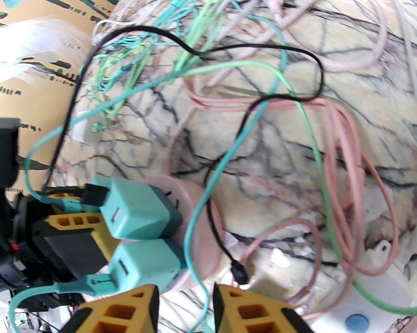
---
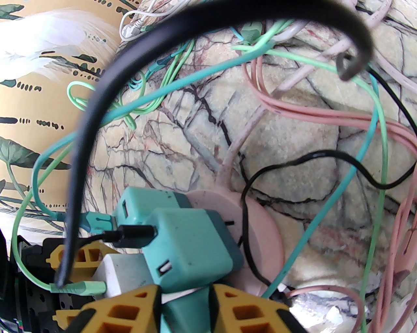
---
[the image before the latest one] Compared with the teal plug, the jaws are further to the right in the image.
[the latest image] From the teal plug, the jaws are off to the right as seen in the photo.
